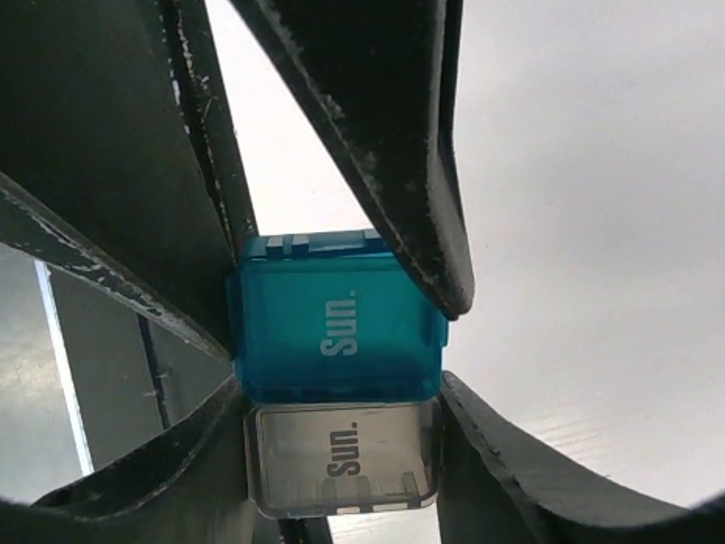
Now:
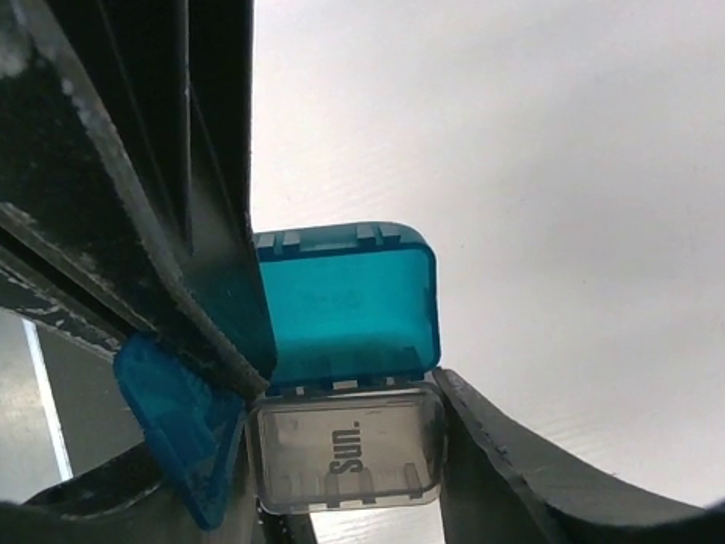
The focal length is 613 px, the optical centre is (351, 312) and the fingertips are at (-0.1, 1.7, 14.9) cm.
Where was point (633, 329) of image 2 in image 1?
[645, 326]
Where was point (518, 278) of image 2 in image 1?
[535, 274]
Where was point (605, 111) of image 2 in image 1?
[635, 112]
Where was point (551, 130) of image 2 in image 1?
[577, 130]
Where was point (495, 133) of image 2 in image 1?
[520, 132]
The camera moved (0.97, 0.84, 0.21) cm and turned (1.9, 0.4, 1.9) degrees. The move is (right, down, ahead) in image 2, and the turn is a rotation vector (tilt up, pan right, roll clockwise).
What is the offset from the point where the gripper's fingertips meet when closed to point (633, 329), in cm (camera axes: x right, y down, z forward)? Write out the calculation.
In image 1: (645, 326)
Lens distortion: small
Corrected for the turn = (645, 326) rotated by (-1.9, -0.4, -1.9) degrees = (641, 337)
Parallax in x = 641 - 633 = 8 px, too small to triangulate
Depth by eye ≈ 31.5 cm
Right of the camera = (x - centre x) * depth / focal length = (633 - 351) * 31.5 / 613 = 14.5 cm
Down from the camera = (y - centre y) * depth / focal length = (329 - 312) * 31.5 / 613 = 0.9 cm
From the fingertips = (right, down, depth) - fingertips = (14.5, 0.9, 31.5) - (-0.1, 1.7, 14.9) = (14.6, -0.8, 16.6) cm
Would closing now pinch that exact spot? no
